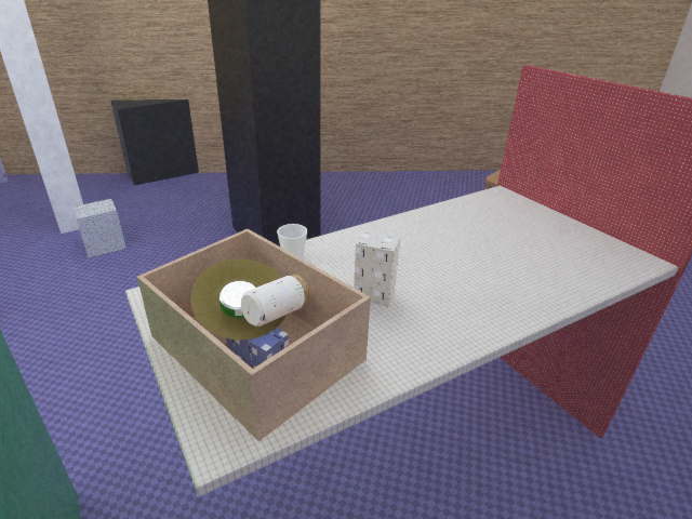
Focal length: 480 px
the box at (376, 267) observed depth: 116.3 cm
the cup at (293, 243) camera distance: 132.5 cm
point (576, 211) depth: 162.6 cm
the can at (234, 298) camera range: 99.2 cm
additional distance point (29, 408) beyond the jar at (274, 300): 23.9 cm
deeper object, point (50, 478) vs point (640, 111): point (640, 111)
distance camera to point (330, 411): 93.0 cm
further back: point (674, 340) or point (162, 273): point (674, 340)
